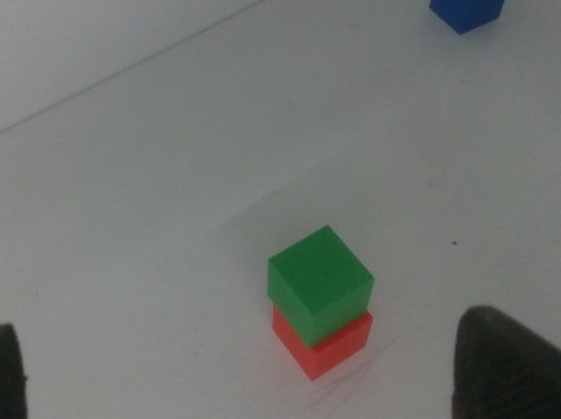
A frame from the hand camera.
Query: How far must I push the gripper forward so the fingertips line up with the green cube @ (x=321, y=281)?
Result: Close to 29.4 centimeters.
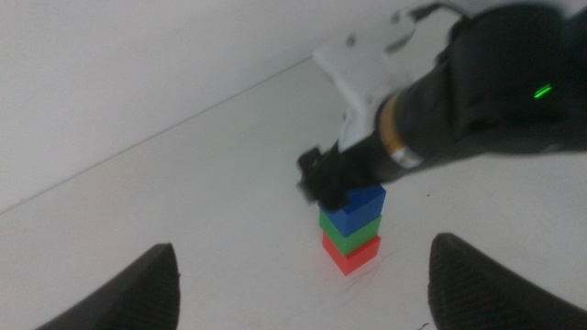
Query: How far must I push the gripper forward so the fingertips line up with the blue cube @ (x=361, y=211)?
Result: Close to 27.2 centimeters.
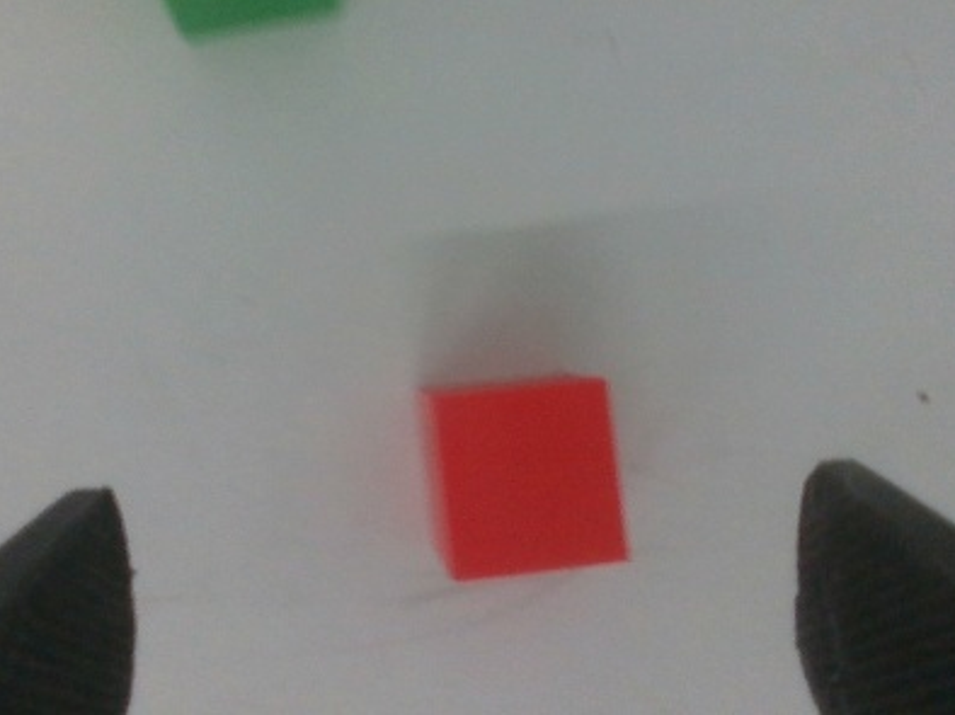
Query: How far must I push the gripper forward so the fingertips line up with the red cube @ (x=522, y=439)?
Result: Close to 13.0 centimeters.
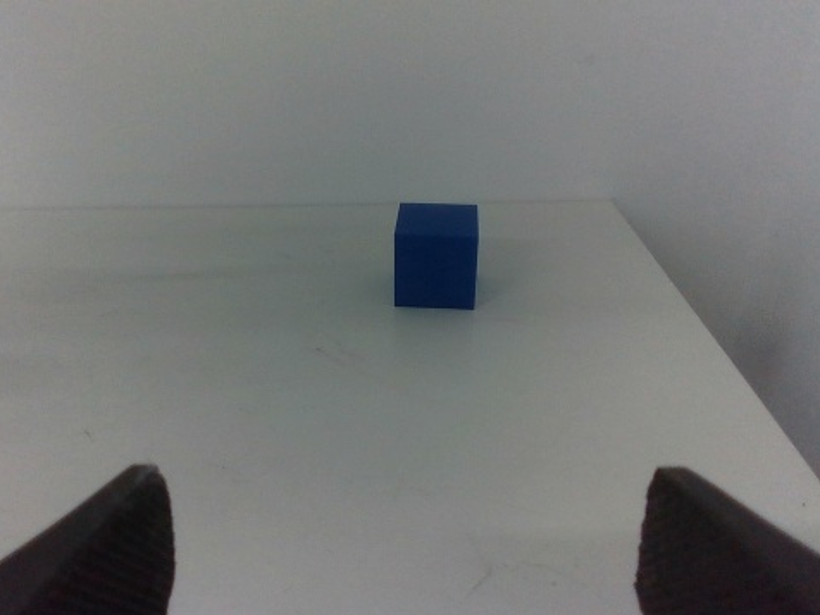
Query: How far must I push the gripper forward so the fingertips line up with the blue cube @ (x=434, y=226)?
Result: Close to 36.2 centimeters.
